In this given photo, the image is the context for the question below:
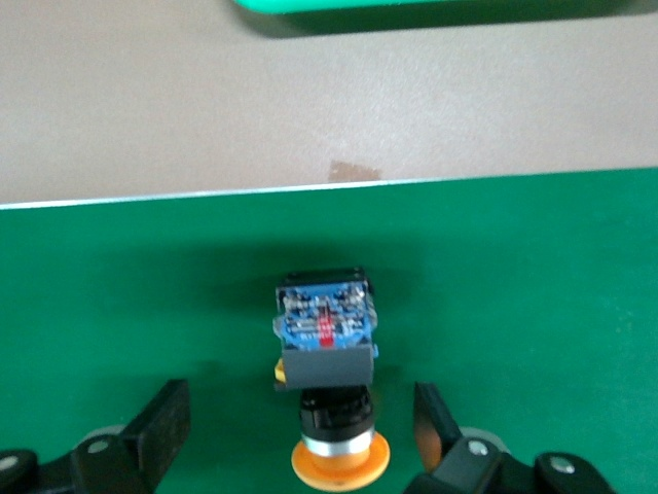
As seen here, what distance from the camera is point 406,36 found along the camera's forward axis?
0.22 m

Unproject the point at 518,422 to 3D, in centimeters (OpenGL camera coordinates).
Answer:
(8.0, -7.4, -16.8)

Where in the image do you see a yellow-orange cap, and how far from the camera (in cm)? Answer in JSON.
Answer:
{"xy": [341, 467], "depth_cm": 14.7}

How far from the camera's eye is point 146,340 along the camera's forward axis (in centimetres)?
17.0

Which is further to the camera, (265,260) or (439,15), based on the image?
(439,15)

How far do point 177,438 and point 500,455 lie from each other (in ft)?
0.35

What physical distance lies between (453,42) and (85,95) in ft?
0.69

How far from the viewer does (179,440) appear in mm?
141

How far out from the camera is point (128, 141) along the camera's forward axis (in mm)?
231

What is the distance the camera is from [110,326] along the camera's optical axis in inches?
6.69

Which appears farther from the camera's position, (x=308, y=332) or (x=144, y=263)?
(x=144, y=263)

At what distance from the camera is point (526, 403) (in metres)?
0.17

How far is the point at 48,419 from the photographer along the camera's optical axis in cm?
17.8

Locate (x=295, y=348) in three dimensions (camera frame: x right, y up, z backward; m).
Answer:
(-0.012, -0.034, -0.137)

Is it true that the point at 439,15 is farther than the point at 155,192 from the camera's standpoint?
No

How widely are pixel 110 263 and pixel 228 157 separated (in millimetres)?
93

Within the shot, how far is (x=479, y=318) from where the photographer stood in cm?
16.3

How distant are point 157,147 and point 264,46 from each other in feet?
0.28
